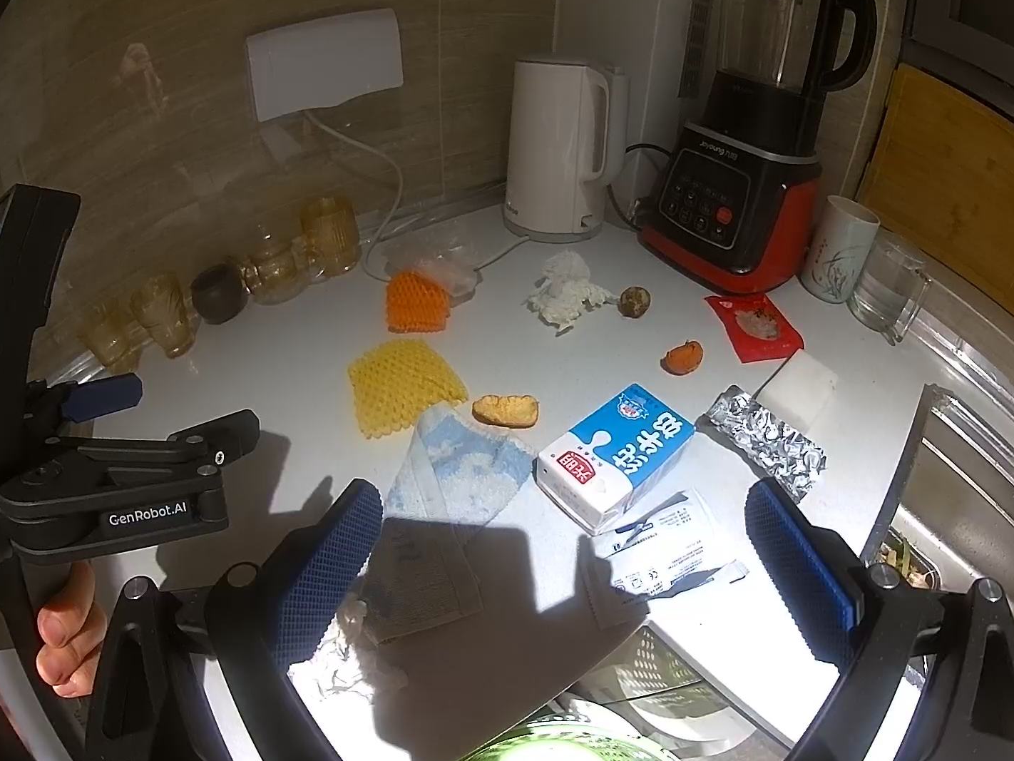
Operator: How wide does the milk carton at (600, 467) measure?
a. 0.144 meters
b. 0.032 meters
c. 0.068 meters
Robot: c
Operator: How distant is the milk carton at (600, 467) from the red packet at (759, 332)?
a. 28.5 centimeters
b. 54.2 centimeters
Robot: a
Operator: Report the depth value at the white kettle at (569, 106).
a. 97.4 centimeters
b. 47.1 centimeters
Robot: b
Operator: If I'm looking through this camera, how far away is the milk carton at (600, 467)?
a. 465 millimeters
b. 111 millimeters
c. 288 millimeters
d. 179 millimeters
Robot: c
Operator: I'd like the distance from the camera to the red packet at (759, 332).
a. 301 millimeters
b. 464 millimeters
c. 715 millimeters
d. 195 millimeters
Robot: b
